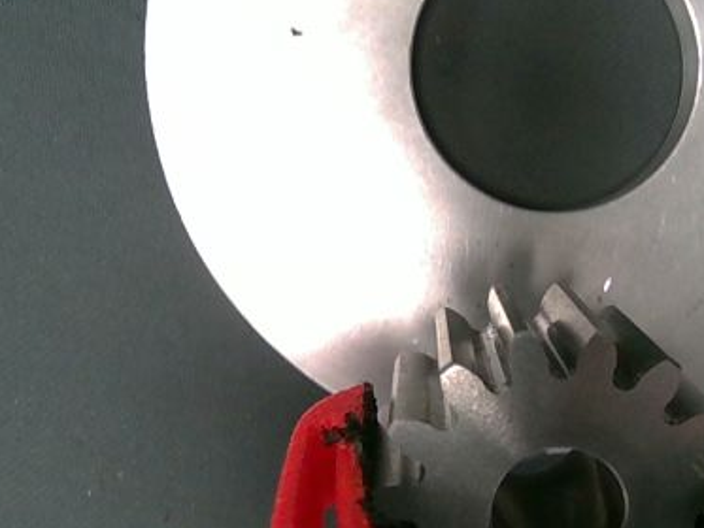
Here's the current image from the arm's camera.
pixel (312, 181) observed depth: 0.124 m
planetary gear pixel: (553, 506)
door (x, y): No door visible
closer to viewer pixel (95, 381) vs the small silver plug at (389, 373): No small silver plug in view
